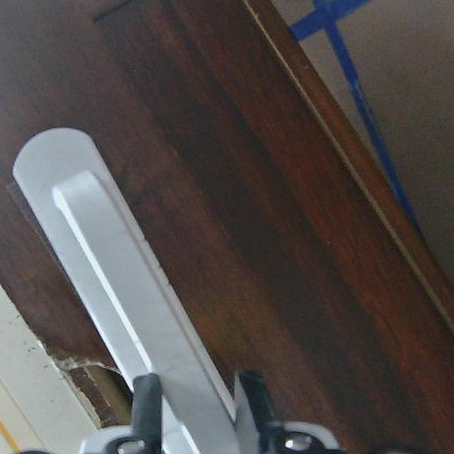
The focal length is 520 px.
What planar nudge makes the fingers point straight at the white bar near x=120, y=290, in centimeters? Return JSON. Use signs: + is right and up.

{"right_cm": -2.4, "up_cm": 3.1}

